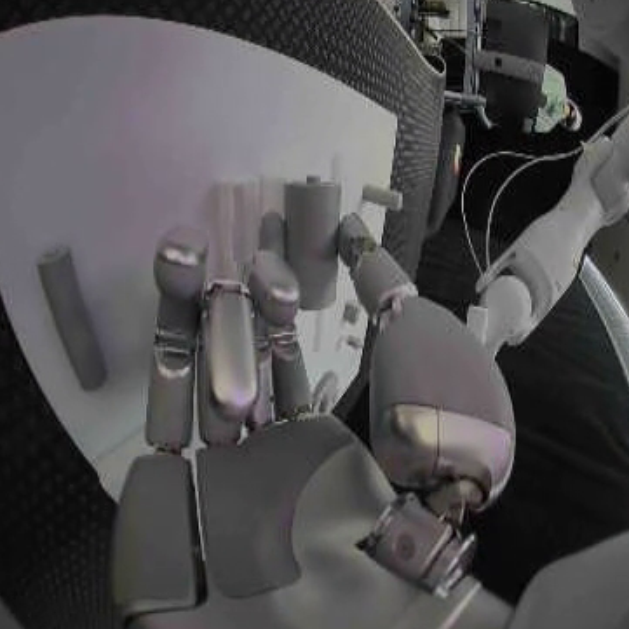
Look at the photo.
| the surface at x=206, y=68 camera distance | 7.9 cm |
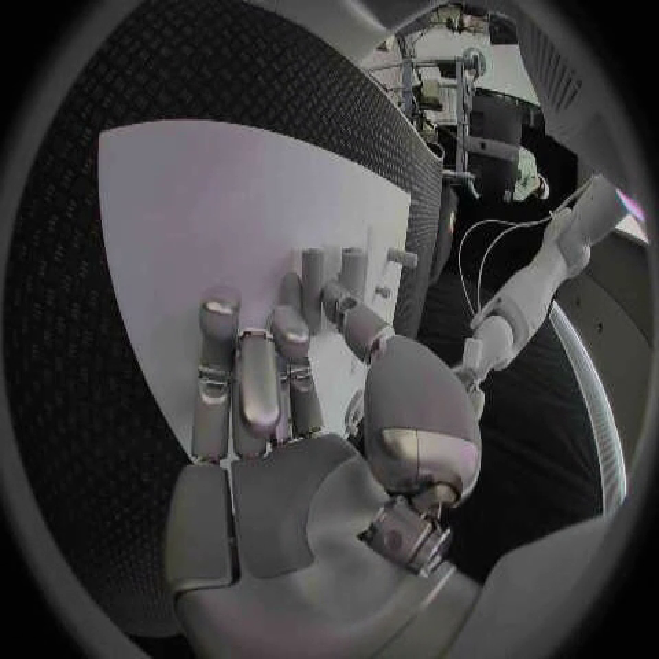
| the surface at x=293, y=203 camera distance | 11.5 cm |
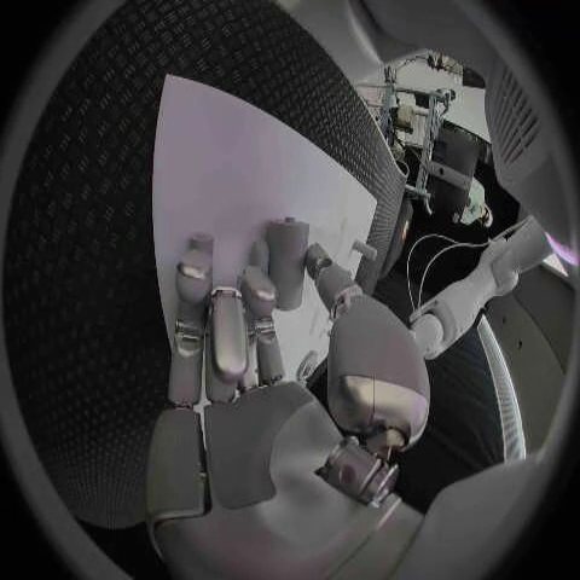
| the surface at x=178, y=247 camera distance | 8.6 cm |
